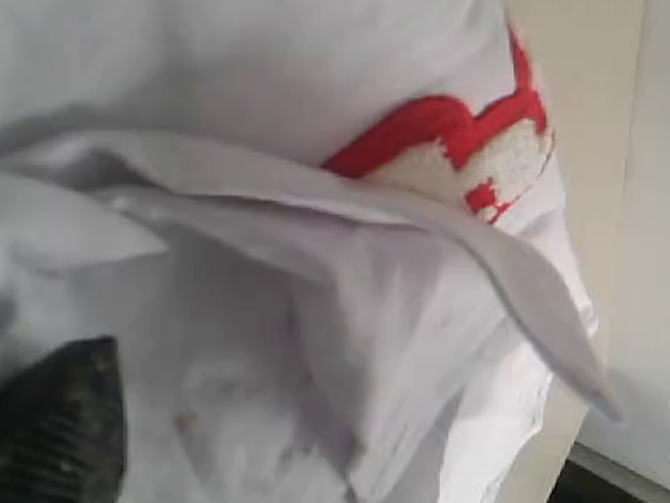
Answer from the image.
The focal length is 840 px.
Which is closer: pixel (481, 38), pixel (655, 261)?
pixel (481, 38)
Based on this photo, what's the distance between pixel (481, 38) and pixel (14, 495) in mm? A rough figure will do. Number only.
121
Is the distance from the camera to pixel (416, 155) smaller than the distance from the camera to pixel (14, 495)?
No
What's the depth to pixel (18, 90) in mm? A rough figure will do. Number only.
121
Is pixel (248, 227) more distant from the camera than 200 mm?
No
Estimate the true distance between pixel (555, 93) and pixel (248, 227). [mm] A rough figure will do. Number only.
266
